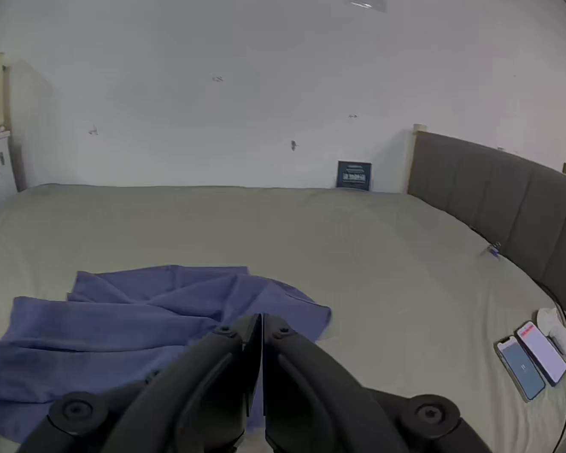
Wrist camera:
which one closer to camera, the point at (165, 206) or the point at (82, 183)? Tell me briefly. The point at (165, 206) is nearer the lens.
What is the distance between the camera and the point at (279, 107)? Give it in mm. Tell me briefly. Depth: 946 millimetres.
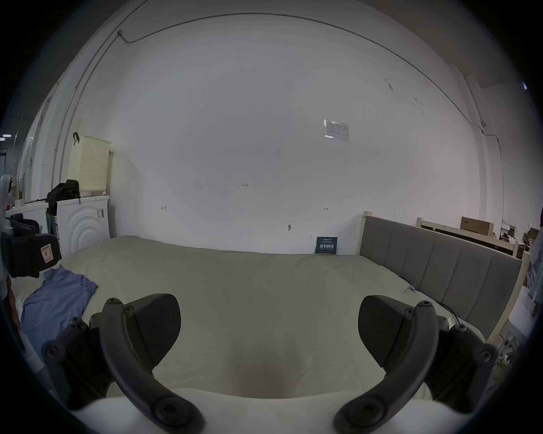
which one closer to camera, the point at (375, 268) or the point at (234, 139)? Tell me briefly. The point at (375, 268) is nearer the lens.
What is the distance between the camera and the point at (324, 90)? Give it in mm. Tell me briefly. Depth: 1012 millimetres.
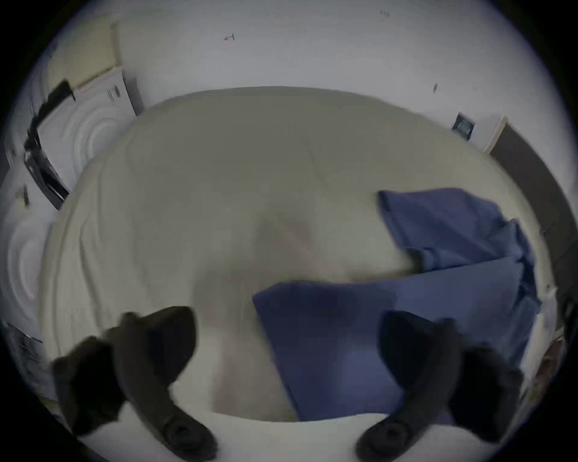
which one closer to camera, the point at (232, 211) or the point at (362, 156)? Tell me briefly. The point at (232, 211) is nearer the lens.
What is the distance between the camera and the point at (269, 145)? Give it in mm. Tell me briefly. Depth: 212 millimetres.
